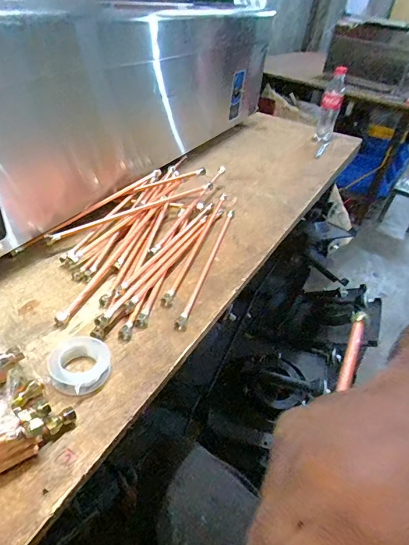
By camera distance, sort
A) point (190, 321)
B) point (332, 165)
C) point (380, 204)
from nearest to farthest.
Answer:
point (190, 321), point (332, 165), point (380, 204)

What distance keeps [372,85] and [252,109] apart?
1.28 metres

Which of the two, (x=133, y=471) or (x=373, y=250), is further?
(x=373, y=250)

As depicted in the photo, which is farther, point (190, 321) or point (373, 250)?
point (373, 250)

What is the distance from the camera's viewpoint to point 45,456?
12.74 inches

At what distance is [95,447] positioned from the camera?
334 millimetres

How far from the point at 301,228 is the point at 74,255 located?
2.385 ft

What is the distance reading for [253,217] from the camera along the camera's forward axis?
693mm

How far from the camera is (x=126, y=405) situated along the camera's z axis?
0.37 meters

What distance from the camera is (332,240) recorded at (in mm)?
1125

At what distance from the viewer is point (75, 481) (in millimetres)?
311

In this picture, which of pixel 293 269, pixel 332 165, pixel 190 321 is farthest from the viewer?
pixel 293 269

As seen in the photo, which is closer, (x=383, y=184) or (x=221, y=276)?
(x=221, y=276)

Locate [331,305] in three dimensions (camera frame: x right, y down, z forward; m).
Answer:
(0.432, 0.112, 1.260)

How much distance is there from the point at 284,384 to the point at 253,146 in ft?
2.03

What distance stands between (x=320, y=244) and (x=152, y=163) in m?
0.60

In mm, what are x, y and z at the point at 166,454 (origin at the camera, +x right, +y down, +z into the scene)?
(-87, 416, 845)

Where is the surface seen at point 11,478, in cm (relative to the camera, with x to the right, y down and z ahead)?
(-16.0, 17.1, 30.7)

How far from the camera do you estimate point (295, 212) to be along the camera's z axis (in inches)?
29.08

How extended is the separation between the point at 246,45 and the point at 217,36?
0.400 feet

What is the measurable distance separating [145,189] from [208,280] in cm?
24.9

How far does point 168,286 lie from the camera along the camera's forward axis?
0.51m

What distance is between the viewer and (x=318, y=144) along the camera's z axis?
1100 mm
